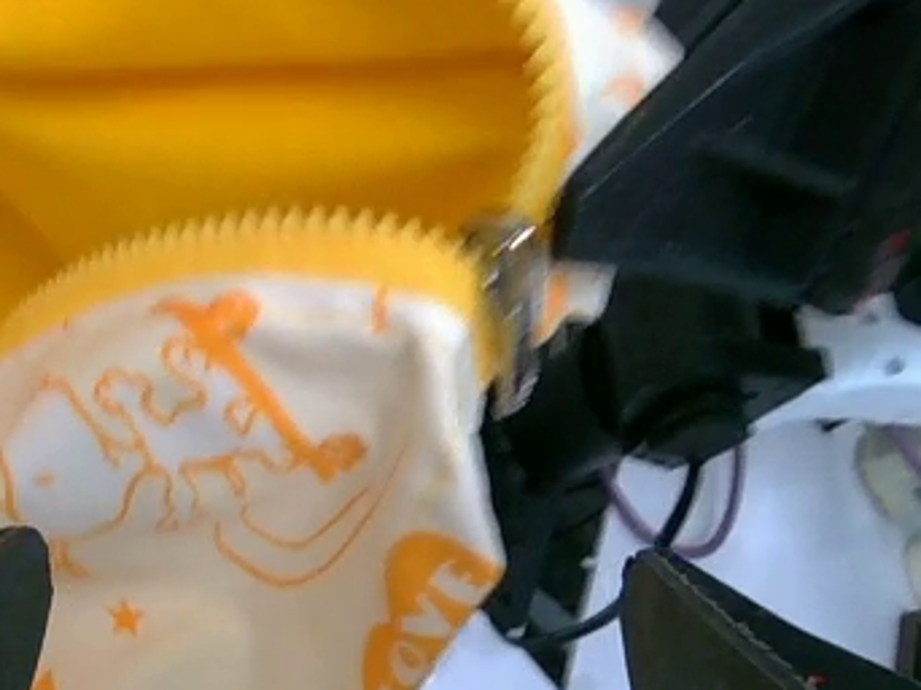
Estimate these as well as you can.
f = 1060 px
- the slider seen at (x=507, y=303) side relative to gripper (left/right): right
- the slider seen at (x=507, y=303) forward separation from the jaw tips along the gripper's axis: 0.039 metres
